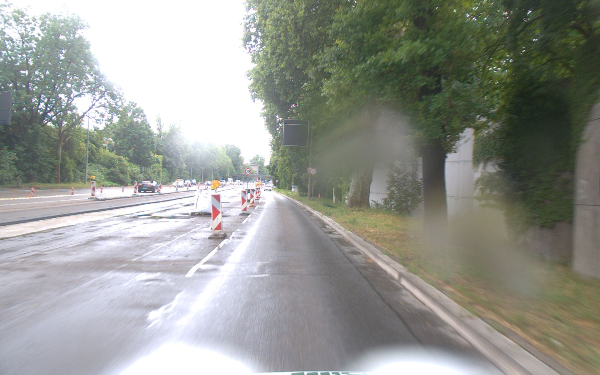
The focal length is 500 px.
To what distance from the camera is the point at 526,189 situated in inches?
539

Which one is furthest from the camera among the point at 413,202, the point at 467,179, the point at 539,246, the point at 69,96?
the point at 69,96

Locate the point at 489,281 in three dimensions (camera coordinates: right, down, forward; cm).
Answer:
(273, 137, 748)

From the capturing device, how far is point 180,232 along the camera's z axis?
15.9 meters

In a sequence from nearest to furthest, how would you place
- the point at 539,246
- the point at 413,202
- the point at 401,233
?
the point at 539,246 < the point at 401,233 < the point at 413,202

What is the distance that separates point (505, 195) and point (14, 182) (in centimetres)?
4509

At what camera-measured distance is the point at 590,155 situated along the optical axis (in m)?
9.50

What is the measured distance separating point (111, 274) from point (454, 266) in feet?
18.8

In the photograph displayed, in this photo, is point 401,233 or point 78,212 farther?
point 78,212

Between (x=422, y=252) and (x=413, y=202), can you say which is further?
(x=413, y=202)

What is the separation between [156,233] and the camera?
49.6 feet

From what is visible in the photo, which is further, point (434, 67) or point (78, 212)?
point (78, 212)

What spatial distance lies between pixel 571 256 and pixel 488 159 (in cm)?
774

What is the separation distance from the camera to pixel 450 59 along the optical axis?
42.7 feet

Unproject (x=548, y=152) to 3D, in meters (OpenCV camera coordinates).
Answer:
(6.25, -0.78, 12.94)

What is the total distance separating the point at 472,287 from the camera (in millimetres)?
7073

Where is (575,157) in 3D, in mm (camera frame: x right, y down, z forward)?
(5711, -543, 10666)

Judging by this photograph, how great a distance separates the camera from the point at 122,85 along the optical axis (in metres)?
58.9

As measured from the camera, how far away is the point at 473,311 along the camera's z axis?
5.62m

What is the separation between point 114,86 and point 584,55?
6128 cm

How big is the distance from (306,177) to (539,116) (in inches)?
1710

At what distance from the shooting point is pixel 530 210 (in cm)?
1354

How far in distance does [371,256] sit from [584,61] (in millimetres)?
5595
